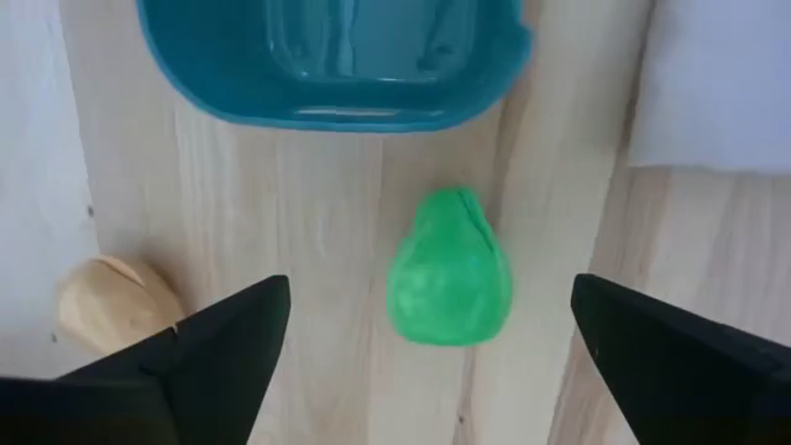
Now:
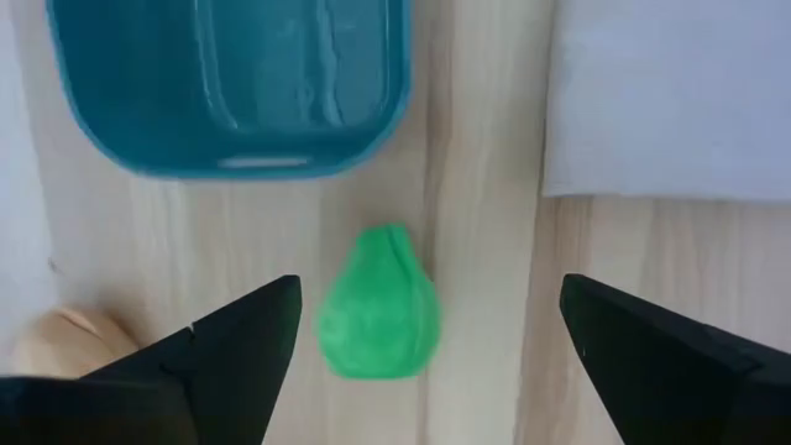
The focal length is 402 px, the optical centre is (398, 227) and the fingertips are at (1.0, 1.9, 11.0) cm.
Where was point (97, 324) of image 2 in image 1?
[141, 275]
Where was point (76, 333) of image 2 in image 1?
[122, 282]
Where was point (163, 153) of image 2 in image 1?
[237, 97]
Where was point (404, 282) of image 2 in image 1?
[482, 249]
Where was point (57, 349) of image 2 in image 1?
[104, 298]
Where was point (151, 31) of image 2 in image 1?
out of view
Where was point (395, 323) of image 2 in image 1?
[466, 290]
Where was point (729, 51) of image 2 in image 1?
out of view
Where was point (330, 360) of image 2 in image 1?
[399, 324]
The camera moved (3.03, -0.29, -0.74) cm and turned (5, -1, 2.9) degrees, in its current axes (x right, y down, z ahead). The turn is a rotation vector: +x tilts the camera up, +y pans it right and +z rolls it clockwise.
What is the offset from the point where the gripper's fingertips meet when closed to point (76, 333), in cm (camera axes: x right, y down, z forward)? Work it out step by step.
Same point in image 1: (122, 282)
Lens distortion: small
Without the rotation = (122, 282) rotated by (-5, 1, -2.9) degrees = (132, 331)
Shift in x = 132 - 76 = 56 px
Pixels from centre = 132 - 398 = -266 px
Depth = (focal length * move right - pixels from centre * move ahead) / shift = (402 * 3.03 - (-266) * (-0.74)) / 56 = (1218.06 - 196.84) / 56 = 1021.22 / 56 = 18.2 cm
Right of the camera ~ -14.8 cm
Down from the camera ~ 4.8 cm
From the fingertips = (right, down, depth) - fingertips = (-14.8, 4.8, 18.2) - (1.0, 1.9, 11.0) = (-15.8, 2.9, 7.2) cm
Would the fingertips close on that exact spot? no
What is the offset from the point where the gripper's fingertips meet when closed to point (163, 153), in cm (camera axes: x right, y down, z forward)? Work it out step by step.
Same point in image 1: (237, 97)
Lens distortion: small
Without the rotation = (237, 97) rotated by (-5, 1, -2.9) degrees = (243, 143)
Shift in x = 243 - 163 = 80 px
Pixels from centre = 243 - 398 = -155 px
Depth = (focal length * move right - pixels from centre * move ahead) / shift = (402 * 3.03 - (-155) * (-0.74)) / 80 = (1218.06 - 114.7) / 80 = 1103.36 / 80 = 13.8 cm
Right of the camera = (x - centre x) * depth / focal length = (163 - 398) * 13.8 / 402 = -8.1 cm
Down from the camera = (y - centre y) * depth / focal length = (153 - 227) * 13.8 / 402 = -2.5 cm
From the fingertips = (right, down, depth) - fingertips = (-8.1, -2.5, 13.8) - (1.0, 1.9, 11.0) = (-9.1, -4.4, 2.8) cm
Would the fingertips close on that exact spot? no
